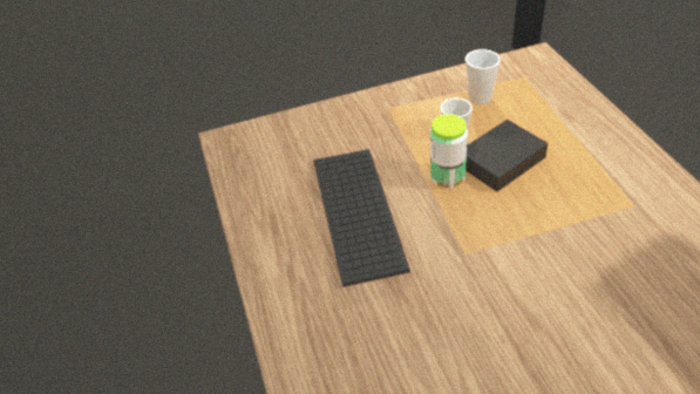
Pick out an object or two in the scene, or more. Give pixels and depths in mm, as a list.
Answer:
- box (503, 155): 1324 mm
- cup (481, 76): 1458 mm
- keyboard (359, 218): 1270 mm

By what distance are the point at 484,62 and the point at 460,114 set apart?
0.564ft

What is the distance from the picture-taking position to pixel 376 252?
1.203 metres

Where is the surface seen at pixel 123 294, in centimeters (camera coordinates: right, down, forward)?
(-73.7, 31.9, 212.0)

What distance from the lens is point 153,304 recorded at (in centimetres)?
208.2

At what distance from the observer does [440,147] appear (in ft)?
4.108

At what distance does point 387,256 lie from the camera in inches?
47.04

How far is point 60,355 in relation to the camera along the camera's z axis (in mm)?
1977

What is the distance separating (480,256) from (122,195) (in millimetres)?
1693

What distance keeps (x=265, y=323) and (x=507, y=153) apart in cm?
61.3

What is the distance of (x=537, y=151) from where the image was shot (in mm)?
1329

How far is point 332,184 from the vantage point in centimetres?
135.2

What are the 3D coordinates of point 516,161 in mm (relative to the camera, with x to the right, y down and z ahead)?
(353, -76, 1308)

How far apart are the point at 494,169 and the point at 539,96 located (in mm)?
346

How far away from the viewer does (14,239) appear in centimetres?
234.6
